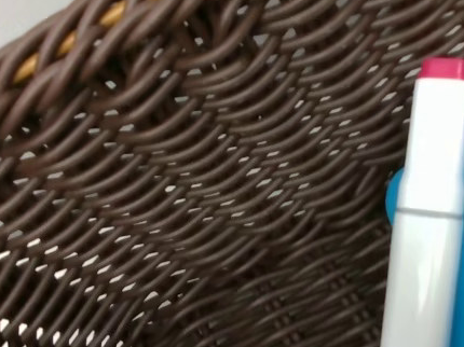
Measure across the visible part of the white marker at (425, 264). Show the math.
Actual size ~ 1.6 cm
Opposite edges: (389, 261), (458, 268)
Apparent size = sqrt((458 - 389)**2 + (268 - 261)**2) = 69 px
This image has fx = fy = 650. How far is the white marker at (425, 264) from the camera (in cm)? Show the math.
Distance = focal length * actual size / apparent size = 650 * 1.6 / 69 = 15.1 cm
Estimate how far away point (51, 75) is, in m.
0.128
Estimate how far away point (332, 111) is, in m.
0.166
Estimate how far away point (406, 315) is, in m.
0.148
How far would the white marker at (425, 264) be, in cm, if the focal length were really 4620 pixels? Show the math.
Distance = focal length * actual size / apparent size = 4620 * 1.6 / 69 = 107.1 cm
